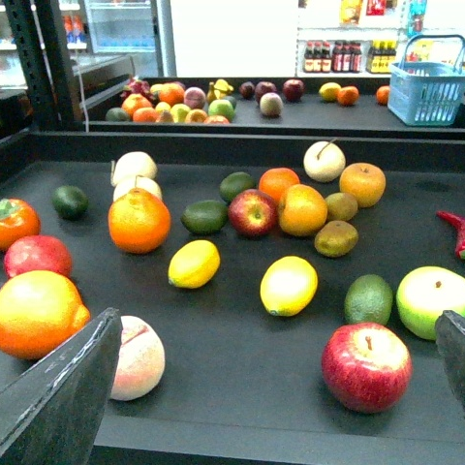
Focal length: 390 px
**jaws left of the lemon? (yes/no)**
Yes.

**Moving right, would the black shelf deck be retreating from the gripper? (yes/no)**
No.

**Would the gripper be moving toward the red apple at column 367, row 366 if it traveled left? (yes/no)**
No.

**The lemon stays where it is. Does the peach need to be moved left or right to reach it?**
Right.

